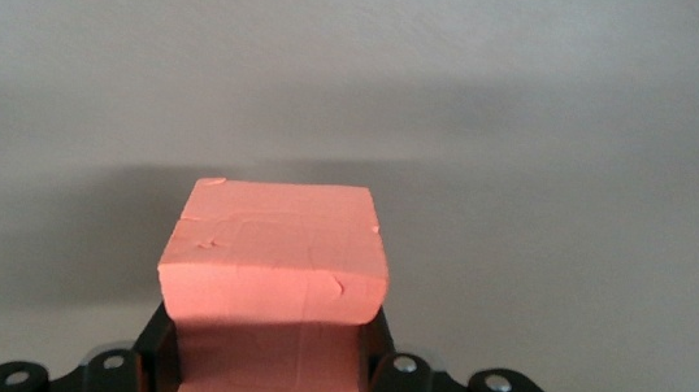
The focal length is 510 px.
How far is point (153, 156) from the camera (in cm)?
25.8
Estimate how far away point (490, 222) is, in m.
0.31
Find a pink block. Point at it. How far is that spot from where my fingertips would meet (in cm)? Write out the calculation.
Where the fingertips would meet: at (272, 334), depth ~ 16.4 cm
Pink block: at (272, 269), depth ~ 12.9 cm
Forward = object depth - fingertip depth = 12.9 - 16.4 = -3.5 cm
Right of the fingertips ~ 0.2 cm
Down from the fingertips ~ -3.0 cm
Distance = sqrt(forward**2 + right**2 + down**2) = sqrt((-3.5)**2 + 0.2**2 + (-3.0)**2) = 4.6 cm
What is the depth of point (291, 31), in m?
0.26
